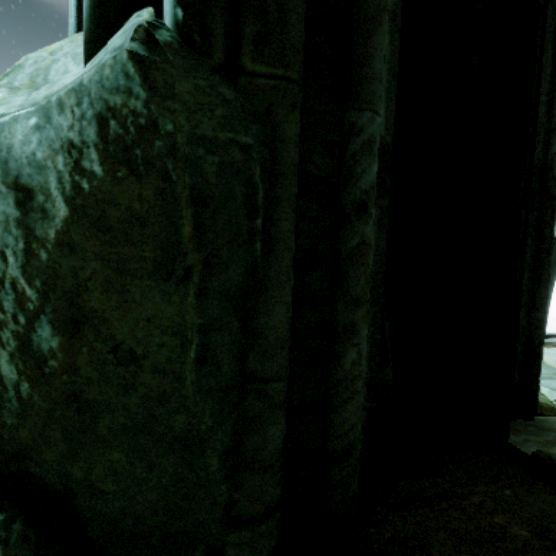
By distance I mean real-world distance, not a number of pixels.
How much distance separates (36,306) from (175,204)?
0.37 metres

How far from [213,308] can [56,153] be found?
436 millimetres

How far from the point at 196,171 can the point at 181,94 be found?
0.50 ft

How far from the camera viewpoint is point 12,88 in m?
1.36

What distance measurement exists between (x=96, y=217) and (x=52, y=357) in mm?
306

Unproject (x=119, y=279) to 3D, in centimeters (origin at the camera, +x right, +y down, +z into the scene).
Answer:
(-31, 1, 101)

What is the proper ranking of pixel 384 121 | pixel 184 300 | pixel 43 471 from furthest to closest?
pixel 384 121, pixel 43 471, pixel 184 300

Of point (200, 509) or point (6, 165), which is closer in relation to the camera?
point (200, 509)

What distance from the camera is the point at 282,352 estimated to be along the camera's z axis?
1.06 meters

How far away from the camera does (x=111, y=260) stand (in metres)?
1.01

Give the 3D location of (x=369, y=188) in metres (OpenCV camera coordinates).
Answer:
(0.25, -0.23, 1.22)

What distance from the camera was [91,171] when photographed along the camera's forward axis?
3.34ft

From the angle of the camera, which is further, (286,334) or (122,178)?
(286,334)

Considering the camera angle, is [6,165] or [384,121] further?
[384,121]

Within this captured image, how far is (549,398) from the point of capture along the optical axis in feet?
13.0

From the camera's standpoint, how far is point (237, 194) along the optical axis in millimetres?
1001

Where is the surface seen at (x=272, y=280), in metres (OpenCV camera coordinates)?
(0.00, 0.01, 1.05)

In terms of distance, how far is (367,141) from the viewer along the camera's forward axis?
1.21 metres

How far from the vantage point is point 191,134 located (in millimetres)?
965

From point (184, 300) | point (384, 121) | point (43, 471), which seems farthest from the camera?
point (384, 121)

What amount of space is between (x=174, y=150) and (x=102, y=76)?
0.20 meters

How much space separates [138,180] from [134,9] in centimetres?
53

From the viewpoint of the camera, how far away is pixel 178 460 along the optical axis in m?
1.01
